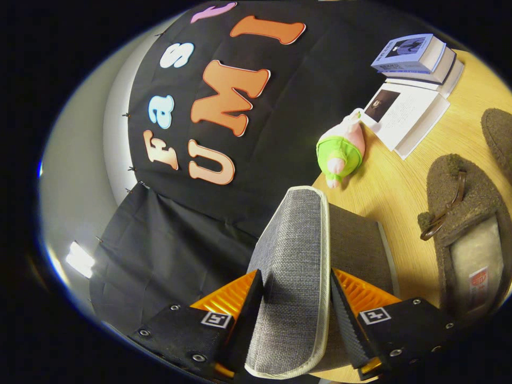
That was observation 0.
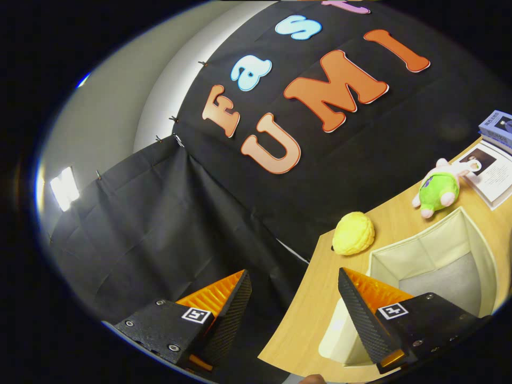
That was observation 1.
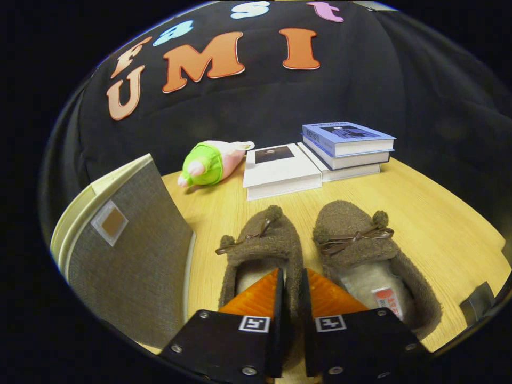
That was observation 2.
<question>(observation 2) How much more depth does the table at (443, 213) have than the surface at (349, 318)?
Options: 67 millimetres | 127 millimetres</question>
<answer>127 millimetres</answer>
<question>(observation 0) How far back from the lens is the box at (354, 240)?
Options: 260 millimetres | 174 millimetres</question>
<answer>174 millimetres</answer>
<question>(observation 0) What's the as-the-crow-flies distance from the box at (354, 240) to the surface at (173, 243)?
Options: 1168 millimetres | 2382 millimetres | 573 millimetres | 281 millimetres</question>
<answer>1168 millimetres</answer>
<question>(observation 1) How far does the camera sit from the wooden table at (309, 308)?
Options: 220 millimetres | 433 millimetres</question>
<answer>433 millimetres</answer>
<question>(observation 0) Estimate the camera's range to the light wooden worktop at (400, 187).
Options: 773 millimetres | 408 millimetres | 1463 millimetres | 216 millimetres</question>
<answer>216 millimetres</answer>
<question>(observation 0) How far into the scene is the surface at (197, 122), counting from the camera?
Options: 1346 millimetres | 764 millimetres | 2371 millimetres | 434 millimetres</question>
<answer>764 millimetres</answer>
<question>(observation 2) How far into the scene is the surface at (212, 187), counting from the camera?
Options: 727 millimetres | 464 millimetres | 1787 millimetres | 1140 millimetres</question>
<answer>464 millimetres</answer>
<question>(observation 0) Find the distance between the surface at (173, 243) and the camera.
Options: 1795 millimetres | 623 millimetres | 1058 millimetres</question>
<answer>1058 millimetres</answer>
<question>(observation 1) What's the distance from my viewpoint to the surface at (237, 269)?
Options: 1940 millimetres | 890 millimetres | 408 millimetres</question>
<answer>890 millimetres</answer>
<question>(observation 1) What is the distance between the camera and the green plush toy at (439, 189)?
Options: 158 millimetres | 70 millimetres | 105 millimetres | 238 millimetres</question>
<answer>238 millimetres</answer>
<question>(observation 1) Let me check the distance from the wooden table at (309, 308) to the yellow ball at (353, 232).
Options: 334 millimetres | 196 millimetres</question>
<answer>334 millimetres</answer>
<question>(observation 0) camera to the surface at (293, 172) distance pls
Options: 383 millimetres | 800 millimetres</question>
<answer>800 millimetres</answer>
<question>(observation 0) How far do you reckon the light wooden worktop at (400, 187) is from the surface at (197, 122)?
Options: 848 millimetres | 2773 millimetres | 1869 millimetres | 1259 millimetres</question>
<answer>848 millimetres</answer>
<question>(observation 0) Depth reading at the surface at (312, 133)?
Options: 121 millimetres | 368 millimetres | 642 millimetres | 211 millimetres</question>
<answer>642 millimetres</answer>
